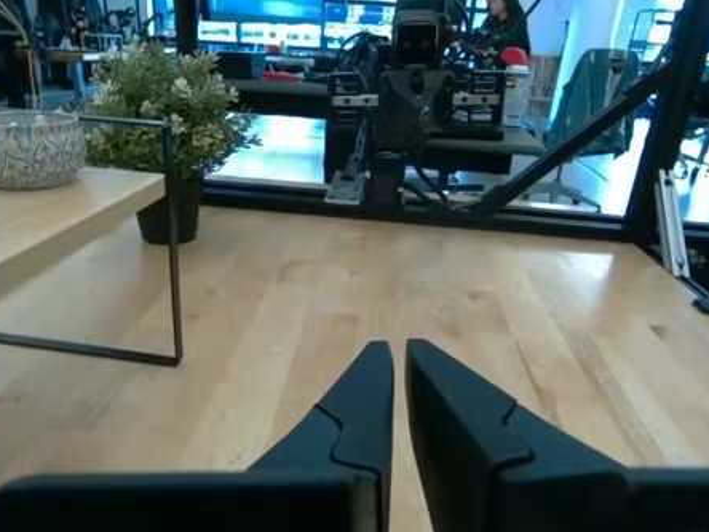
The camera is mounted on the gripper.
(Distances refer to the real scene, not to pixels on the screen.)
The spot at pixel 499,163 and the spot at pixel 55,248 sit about 962 millimeters from each other.
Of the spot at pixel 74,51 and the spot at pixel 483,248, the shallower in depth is the spot at pixel 483,248.
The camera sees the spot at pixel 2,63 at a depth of 4174 millimeters.
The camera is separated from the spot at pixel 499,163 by 1065 millimeters.
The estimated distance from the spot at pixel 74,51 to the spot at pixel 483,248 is 4946 millimeters.
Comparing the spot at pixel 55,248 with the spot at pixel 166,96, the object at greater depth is the spot at pixel 166,96.
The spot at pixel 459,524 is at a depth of 72 millimeters.
